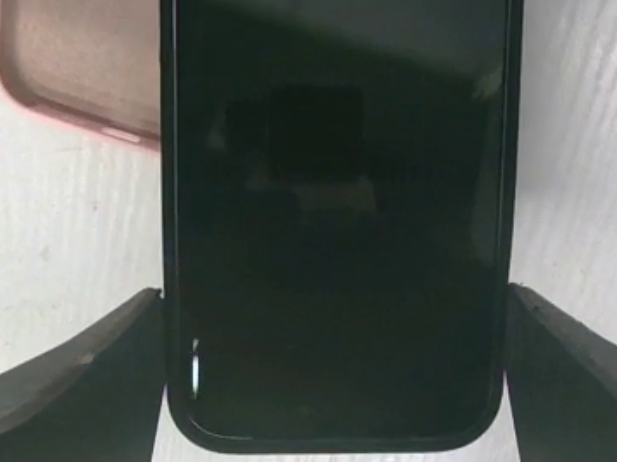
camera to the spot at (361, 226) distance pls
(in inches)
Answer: The depth of the spot at (361, 226) is 5.3 in.
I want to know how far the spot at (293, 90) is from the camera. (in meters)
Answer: Seen from the camera, the spot at (293, 90) lies at a depth of 0.130 m.
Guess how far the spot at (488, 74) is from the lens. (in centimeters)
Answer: Measured from the camera, the spot at (488, 74) is 12.9 cm away.
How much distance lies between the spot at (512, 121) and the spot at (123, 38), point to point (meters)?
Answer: The real-world distance between the spot at (512, 121) and the spot at (123, 38) is approximately 0.111 m.
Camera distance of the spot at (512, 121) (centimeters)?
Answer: The distance from the camera to the spot at (512, 121) is 13.1 cm.
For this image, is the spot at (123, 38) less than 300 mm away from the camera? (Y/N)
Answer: Y
